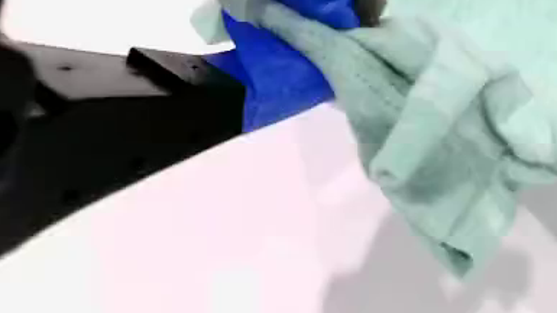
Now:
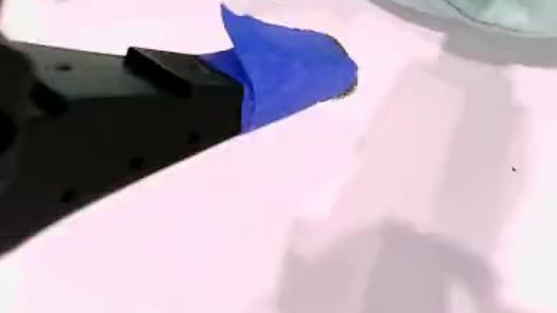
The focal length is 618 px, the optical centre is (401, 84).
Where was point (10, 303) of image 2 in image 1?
out of view
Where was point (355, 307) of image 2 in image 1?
out of view
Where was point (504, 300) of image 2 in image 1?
out of view
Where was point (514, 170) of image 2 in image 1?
out of view
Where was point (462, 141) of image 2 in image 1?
out of view
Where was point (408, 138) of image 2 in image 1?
out of view
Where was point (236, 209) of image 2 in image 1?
out of view
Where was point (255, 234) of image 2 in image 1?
out of view
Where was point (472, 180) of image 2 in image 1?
out of view
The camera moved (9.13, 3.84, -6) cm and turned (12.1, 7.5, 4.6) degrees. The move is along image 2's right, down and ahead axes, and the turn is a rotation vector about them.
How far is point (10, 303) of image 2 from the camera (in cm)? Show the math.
Match in image 1: out of view, so can't triangulate
Estimated depth ≈ 22.0 cm
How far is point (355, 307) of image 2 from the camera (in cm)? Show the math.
Match in image 1: out of view, so can't triangulate
Estimated depth ≈ 15.1 cm
